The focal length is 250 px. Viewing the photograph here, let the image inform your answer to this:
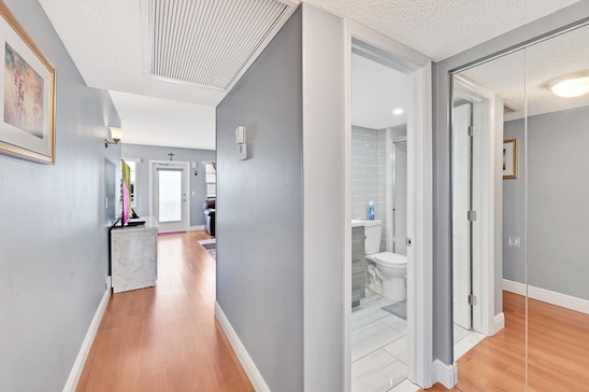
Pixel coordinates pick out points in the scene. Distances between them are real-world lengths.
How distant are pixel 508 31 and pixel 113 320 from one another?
4.17 m

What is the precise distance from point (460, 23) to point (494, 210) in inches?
46.3

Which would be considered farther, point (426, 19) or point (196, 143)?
point (196, 143)

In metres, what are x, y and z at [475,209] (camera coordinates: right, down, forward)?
(1.29, 0.09, 1.73)

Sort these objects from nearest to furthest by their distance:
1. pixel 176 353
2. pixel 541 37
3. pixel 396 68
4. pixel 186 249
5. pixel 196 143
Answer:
pixel 541 37
pixel 396 68
pixel 176 353
pixel 186 249
pixel 196 143

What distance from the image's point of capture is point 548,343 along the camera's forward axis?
1412 mm

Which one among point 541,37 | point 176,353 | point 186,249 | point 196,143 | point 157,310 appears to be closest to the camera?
point 541,37

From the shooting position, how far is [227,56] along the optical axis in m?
1.81

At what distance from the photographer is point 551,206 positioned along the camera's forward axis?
1383mm

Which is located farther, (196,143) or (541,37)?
(196,143)

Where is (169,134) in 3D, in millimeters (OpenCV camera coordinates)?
(-2784, -1405, 5881)

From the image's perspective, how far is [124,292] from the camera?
3.65m

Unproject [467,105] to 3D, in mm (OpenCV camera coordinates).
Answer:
(1235, -648, 1716)

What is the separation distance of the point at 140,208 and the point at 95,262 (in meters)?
5.53

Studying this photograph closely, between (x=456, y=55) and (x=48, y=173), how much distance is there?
2.62 meters

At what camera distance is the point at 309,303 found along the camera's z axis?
128 cm

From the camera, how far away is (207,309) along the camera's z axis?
10.1ft

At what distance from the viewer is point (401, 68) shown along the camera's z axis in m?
1.70

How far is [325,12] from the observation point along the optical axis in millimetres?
1278

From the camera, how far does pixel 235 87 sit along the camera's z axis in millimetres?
2235

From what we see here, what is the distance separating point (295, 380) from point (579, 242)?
5.59 ft

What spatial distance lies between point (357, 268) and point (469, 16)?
2.45m

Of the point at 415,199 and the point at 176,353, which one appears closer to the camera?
the point at 415,199
